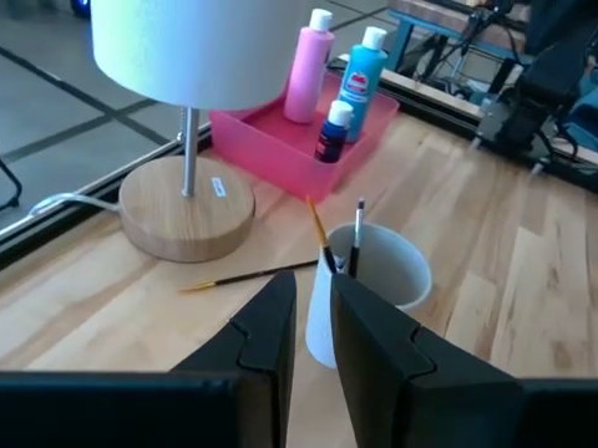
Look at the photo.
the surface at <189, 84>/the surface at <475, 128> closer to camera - the surface at <189, 84>
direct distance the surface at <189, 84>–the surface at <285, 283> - 8.4in
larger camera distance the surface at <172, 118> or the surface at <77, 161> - the surface at <172, 118>
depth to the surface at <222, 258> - 16.1in
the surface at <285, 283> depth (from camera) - 3.8in
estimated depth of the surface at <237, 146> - 20.4in
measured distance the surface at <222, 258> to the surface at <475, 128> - 22.1in
